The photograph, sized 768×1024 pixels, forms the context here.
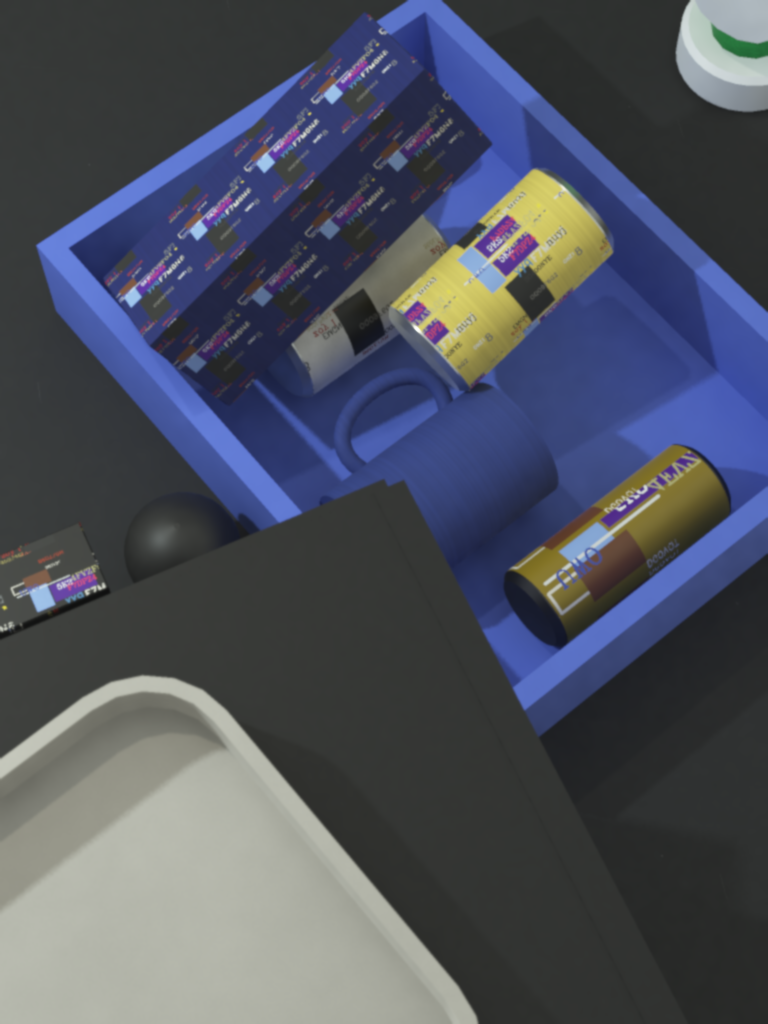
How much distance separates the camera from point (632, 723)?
1114mm

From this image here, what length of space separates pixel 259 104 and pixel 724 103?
30.8 centimetres

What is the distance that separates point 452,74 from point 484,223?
185 mm

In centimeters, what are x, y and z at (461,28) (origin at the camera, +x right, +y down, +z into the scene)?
(4.8, -30.1, 122.7)

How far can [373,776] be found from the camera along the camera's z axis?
0.642m

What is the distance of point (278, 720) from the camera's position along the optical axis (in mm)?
650

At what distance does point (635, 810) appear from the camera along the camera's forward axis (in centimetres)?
109.2

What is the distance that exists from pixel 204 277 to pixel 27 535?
0.674 feet

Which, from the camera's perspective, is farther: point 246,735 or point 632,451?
point 632,451

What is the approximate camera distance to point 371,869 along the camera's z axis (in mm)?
629

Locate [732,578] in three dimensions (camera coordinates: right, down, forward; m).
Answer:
(0.202, 0.039, 1.144)

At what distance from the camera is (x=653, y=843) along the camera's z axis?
42.70 inches

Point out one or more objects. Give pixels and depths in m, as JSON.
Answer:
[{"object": "box", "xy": [296, 211], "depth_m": 1.059}]

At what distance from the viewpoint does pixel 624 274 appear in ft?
4.030

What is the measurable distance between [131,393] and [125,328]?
6.8 cm

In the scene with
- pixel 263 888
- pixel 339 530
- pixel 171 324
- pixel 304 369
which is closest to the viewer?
pixel 263 888

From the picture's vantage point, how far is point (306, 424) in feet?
3.910

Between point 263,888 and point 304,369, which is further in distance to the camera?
point 304,369
